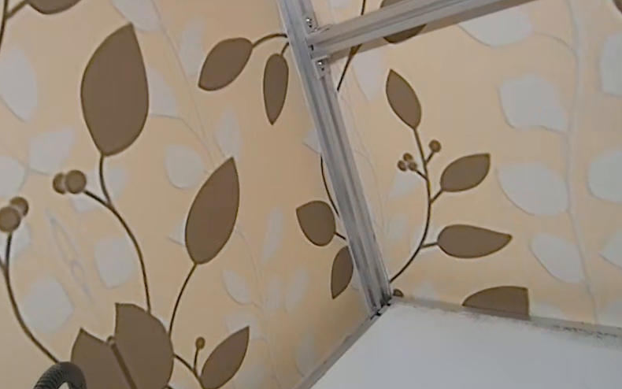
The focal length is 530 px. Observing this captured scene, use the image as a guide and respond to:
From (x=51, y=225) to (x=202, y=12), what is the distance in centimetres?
35.0

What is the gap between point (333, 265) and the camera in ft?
3.09

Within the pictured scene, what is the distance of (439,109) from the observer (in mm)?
803

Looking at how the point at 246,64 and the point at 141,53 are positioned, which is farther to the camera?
the point at 246,64

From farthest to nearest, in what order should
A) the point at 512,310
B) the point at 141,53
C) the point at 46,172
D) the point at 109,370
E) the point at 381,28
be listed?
1. the point at 512,310
2. the point at 381,28
3. the point at 141,53
4. the point at 109,370
5. the point at 46,172

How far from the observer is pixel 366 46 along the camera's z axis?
0.83 metres

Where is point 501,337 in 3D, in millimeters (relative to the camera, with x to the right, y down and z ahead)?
(249, 188, 794)

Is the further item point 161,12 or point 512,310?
point 512,310

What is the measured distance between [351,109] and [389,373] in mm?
380

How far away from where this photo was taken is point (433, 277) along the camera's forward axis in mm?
926

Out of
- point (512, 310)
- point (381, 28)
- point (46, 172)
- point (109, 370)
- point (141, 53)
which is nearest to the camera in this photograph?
point (46, 172)

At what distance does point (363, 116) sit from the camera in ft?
2.90

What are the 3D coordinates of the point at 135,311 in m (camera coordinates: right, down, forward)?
(-0.228, 0.142, 0.652)

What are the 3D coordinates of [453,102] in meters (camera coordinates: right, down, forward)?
(0.175, -0.107, 0.787)

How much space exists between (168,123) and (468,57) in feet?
1.26

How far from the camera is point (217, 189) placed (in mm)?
760

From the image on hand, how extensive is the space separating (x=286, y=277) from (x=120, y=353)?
310 mm

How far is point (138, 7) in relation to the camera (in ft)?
2.21

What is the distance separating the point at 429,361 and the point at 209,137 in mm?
424

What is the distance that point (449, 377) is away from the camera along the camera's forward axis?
0.74m

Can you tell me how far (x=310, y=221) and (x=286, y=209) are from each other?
5.9 centimetres

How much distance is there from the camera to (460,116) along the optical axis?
790mm
